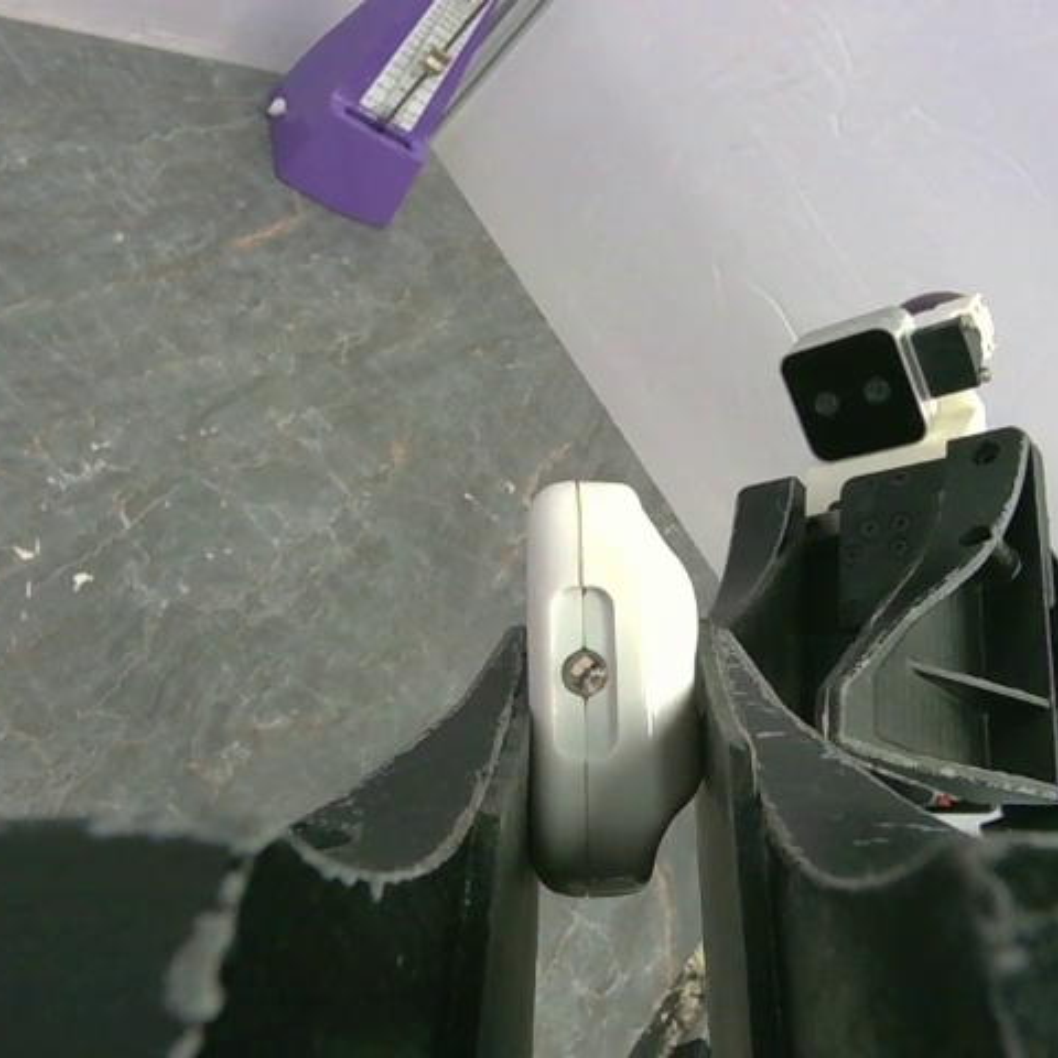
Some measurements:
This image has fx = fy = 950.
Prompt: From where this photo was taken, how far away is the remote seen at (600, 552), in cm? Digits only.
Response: 10.8

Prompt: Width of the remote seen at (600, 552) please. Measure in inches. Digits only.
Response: 0.8

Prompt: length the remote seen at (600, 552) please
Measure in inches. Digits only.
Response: 1.9

